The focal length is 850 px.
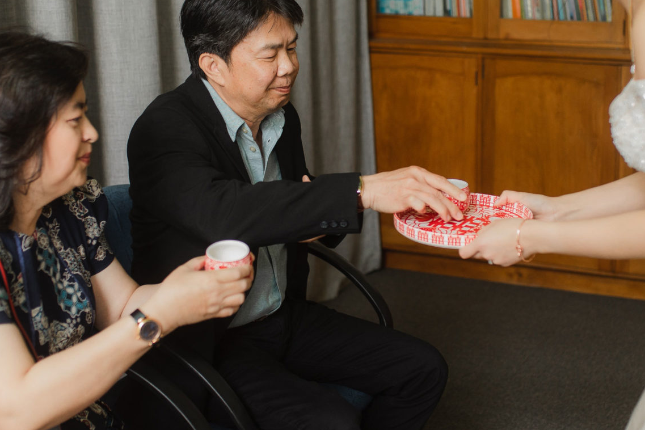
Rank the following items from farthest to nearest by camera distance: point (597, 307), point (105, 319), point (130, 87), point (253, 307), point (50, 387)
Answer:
point (597, 307) → point (130, 87) → point (253, 307) → point (105, 319) → point (50, 387)

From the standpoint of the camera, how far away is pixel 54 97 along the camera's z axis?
142 centimetres

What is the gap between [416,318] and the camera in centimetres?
345

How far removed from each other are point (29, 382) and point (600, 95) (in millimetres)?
2663

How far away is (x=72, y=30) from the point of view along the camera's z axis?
2.26 metres

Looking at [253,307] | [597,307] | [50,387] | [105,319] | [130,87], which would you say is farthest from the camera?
[597,307]

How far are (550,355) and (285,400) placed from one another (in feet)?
5.26

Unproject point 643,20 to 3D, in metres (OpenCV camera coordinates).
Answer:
(0.58, -0.35, 1.47)

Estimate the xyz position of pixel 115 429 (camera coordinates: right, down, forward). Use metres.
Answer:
(-0.38, 0.40, 1.68)

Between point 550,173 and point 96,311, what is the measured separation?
2.35 m

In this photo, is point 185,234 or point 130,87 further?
point 130,87

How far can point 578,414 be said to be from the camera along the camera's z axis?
8.97 ft

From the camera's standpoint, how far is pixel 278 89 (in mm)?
1999

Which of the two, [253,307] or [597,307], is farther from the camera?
[597,307]

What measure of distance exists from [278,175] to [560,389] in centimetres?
137

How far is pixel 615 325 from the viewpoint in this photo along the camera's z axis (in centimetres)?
335

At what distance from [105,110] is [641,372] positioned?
2000 millimetres

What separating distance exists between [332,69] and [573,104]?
102cm

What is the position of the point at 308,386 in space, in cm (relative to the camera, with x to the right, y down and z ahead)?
(-3, 37, 189)

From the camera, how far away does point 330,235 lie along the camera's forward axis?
2035 millimetres

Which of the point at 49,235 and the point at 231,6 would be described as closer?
the point at 49,235

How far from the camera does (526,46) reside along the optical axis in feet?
11.4

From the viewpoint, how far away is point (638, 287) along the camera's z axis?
3.58m
